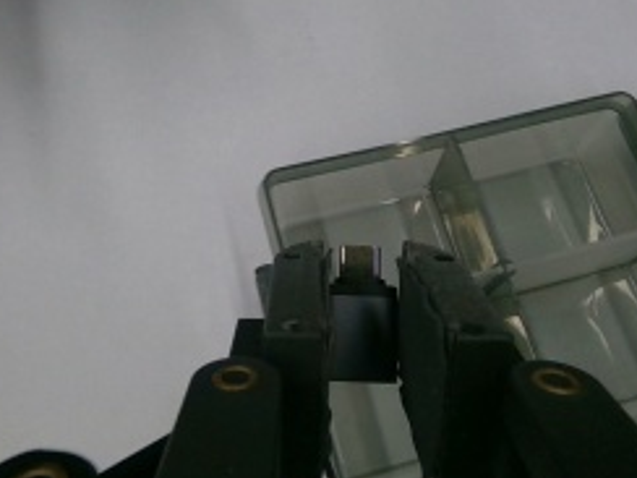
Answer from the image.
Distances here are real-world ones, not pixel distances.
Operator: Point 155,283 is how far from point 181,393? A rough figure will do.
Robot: ~4 cm.
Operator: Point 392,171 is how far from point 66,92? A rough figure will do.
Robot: ~15 cm.
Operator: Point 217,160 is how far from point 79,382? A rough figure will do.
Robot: ~10 cm.
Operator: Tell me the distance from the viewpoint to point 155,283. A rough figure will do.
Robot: ~21 cm.
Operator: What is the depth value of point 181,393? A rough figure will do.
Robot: ~20 cm.
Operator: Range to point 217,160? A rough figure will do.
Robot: ~23 cm.
